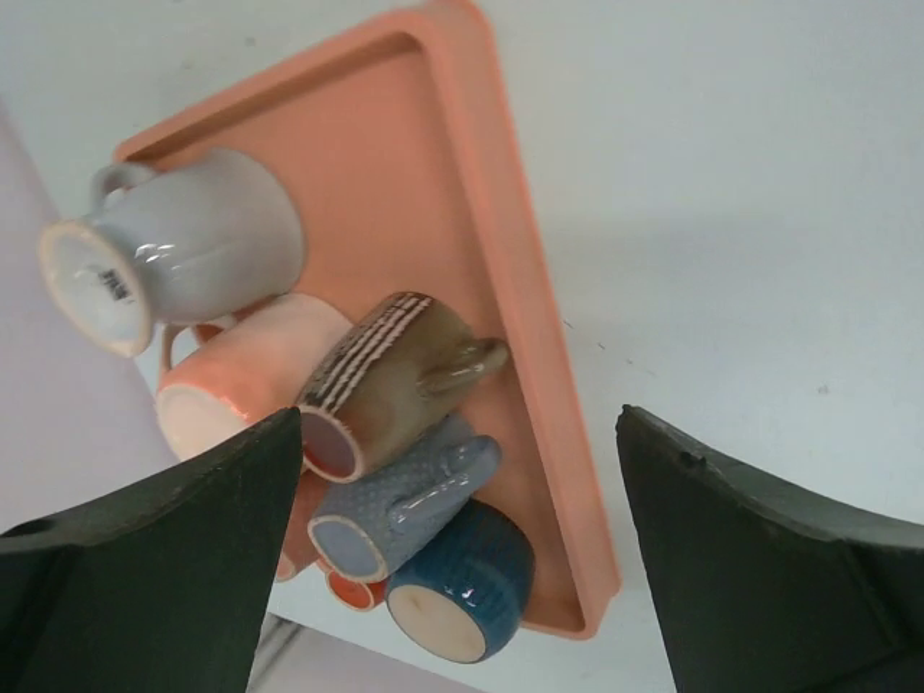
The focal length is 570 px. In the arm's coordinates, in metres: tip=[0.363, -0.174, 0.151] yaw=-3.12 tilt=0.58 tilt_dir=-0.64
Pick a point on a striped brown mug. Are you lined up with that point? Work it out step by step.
Striped brown mug: pixel (402, 368)
Where the gripper would land: (602, 252)
Offset right in the image ≈ -0.065 m
Offset up in the image ≈ -0.043 m
Image right, in the arm's axes = (cos(yaw), sin(yaw)) = (cos(-3.12), sin(-3.12)) = (-1.000, -0.022)
Image up, in the arm's axes = (-sin(yaw), cos(yaw)) = (0.022, -1.000)
Move = offset right × image right + offset up × image up = -0.065 × (-1.000, -0.022) + (-0.043) × (0.022, -1.000) = (0.064, 0.044) m
New position = tip + move = (0.363, -0.174) + (0.064, 0.044) = (0.427, -0.130) m
Length of the move = √(0.064² + 0.044²) = 0.078 m
Lined up (within 0.02 m)? 0.078 ≥ 0.02, so no
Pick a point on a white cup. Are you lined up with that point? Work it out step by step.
White cup: pixel (199, 238)
Where the gripper would land: (602, 252)
Offset right in the image ≈ -0.164 m
Offset up in the image ≈ 0.006 m
Image right, in the arm's axes = (cos(yaw), sin(yaw)) = (cos(-3.12), sin(-3.12)) = (-1.000, -0.022)
Image up, in the arm's axes = (-sin(yaw), cos(yaw)) = (0.022, -1.000)
Move = offset right × image right + offset up × image up = -0.164 × (-1.000, -0.022) + 0.006 × (0.022, -1.000) = (0.164, -0.002) m
New position = tip + move = (0.363, -0.174) + (0.164, -0.002) = (0.527, -0.176) m
Length of the move = √(0.164² + (-0.002)²) = 0.164 m
Lined up (within 0.02 m)? 0.164 ≥ 0.02, so no
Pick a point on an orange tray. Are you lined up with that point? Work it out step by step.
Orange tray: pixel (383, 129)
Where the gripper would land: (602, 252)
Offset right in the image ≈ -0.101 m
Offset up in the image ≈ 0.048 m
Image right, in the arm's axes = (cos(yaw), sin(yaw)) = (cos(-3.12), sin(-3.12)) = (-1.000, -0.022)
Image up, in the arm's axes = (-sin(yaw), cos(yaw)) = (0.022, -1.000)
Move = offset right × image right + offset up × image up = -0.101 × (-1.000, -0.022) + 0.048 × (0.022, -1.000) = (0.102, -0.046) m
New position = tip + move = (0.363, -0.174) + (0.102, -0.046) = (0.465, -0.220) m
Length of the move = √(0.102² + (-0.046)²) = 0.112 m
Lined up (within 0.02 m)? 0.112 ≥ 0.02, so no
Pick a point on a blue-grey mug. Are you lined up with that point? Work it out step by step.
Blue-grey mug: pixel (456, 598)
Where the gripper would land: (602, 252)
Offset right in the image ≈ -0.035 m
Offset up in the image ≈ -0.172 m
Image right, in the arm's axes = (cos(yaw), sin(yaw)) = (cos(-3.12), sin(-3.12)) = (-1.000, -0.022)
Image up, in the arm's axes = (-sin(yaw), cos(yaw)) = (0.022, -1.000)
Move = offset right × image right + offset up × image up = -0.035 × (-1.000, -0.022) + (-0.172) × (0.022, -1.000) = (0.031, 0.173) m
New position = tip + move = (0.363, -0.174) + (0.031, 0.173) = (0.394, -0.001) m
Length of the move = √(0.031² + 0.173²) = 0.176 m
Lined up (within 0.02 m)? 0.176 ≥ 0.02, so no
